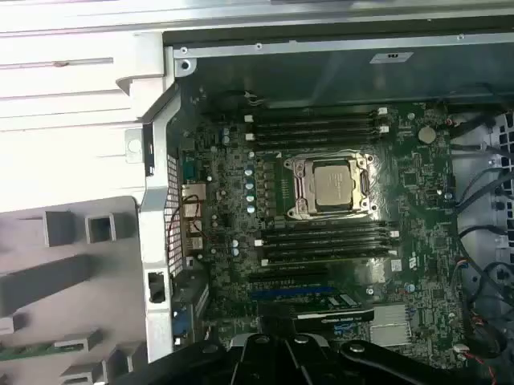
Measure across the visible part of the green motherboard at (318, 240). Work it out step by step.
Actual size ≈ 30.0 cm
Endpoints: (188, 247), (454, 233)
Apparent size = √((454 - 188)² + (247 - 233)²) = 266 px
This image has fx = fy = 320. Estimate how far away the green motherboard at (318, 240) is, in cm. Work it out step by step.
Depth = focal length × actual size / apparent size = 320 × 30.0 / 266 = 36.1 cm
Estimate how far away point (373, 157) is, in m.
0.36
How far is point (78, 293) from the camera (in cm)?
35.9
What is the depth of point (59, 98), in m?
0.37
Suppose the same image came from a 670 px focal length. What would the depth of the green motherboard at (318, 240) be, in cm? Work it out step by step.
Depth = focal length × actual size / apparent size = 670 × 30.0 / 266 = 75.6 cm
